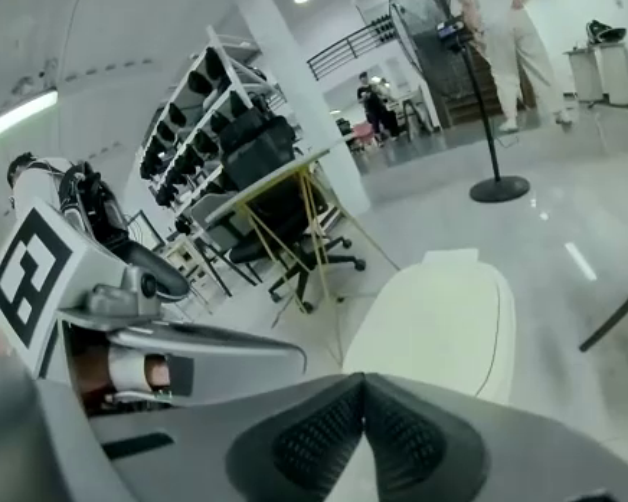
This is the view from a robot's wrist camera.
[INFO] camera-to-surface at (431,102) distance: 2604mm
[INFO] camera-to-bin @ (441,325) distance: 241mm
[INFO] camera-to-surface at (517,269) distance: 605mm
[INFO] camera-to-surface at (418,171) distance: 1700mm
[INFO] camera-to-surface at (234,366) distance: 109mm
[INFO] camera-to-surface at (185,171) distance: 2086mm
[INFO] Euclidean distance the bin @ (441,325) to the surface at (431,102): 3671mm
